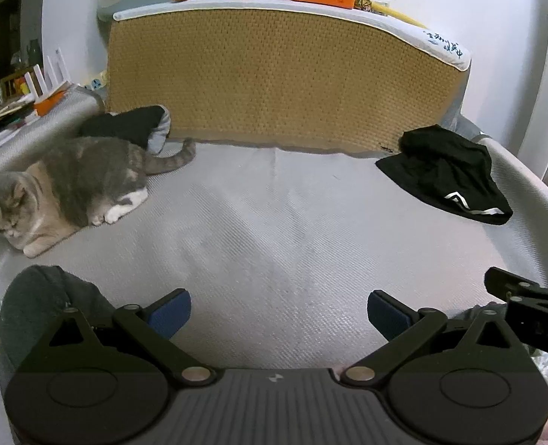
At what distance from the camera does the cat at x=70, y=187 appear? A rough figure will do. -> 42 centimetres
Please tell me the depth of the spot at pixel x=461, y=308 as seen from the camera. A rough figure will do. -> 39 centimetres
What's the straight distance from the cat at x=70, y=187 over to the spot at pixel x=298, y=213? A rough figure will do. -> 47 centimetres
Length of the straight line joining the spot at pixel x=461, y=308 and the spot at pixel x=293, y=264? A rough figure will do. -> 33 centimetres
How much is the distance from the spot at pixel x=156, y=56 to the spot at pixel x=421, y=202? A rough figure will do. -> 89 centimetres
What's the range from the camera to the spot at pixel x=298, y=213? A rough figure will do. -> 57 centimetres
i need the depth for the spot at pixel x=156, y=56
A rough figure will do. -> 68 centimetres
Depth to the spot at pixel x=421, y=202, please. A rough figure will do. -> 64 centimetres
